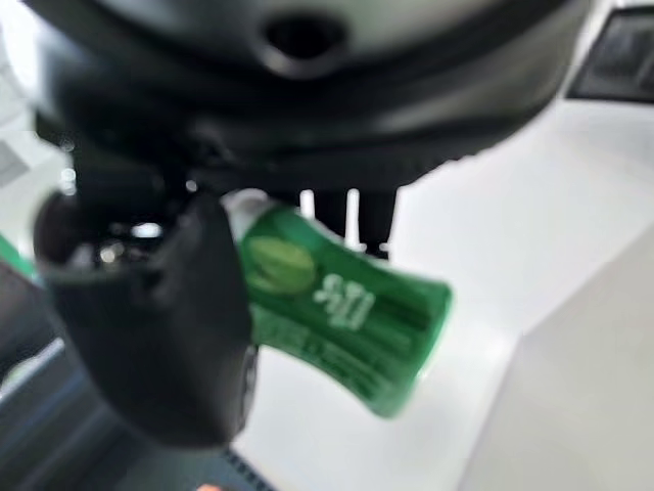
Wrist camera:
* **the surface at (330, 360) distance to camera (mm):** 85
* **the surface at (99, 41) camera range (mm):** 44
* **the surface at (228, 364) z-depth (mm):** 68
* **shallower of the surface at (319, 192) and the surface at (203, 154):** surface at (203, 154)
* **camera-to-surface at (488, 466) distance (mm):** 521
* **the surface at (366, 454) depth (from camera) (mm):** 576
